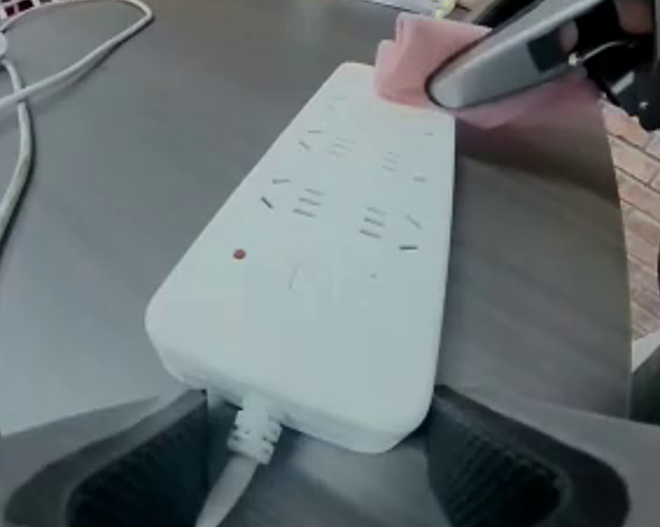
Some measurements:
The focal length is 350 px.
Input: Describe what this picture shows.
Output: A gripper holds a pink cloth against one end of a white power strip on a grey surface, while another gripper's dark jaws sit near the end with the cord.
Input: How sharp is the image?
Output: Somewhat soft and blurry
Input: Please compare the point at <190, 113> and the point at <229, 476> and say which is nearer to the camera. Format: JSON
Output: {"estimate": "point at <229, 476>"}
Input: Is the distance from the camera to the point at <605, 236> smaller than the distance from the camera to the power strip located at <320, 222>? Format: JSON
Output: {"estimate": false}
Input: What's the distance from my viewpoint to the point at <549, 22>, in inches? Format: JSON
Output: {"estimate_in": 5.2}
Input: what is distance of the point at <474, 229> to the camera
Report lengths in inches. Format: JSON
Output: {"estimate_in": 6.8}
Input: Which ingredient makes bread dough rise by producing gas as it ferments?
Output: Yeast
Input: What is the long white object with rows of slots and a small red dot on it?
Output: It is a power strip.
